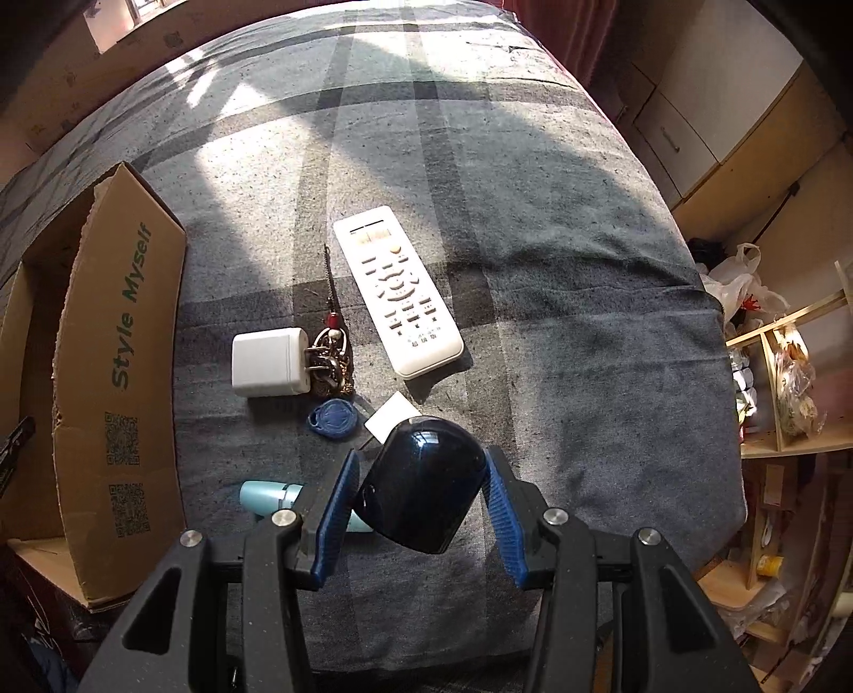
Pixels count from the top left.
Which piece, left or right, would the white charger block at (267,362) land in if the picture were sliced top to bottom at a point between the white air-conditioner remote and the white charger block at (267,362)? Left
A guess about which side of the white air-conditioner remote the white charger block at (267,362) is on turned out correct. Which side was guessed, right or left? Left
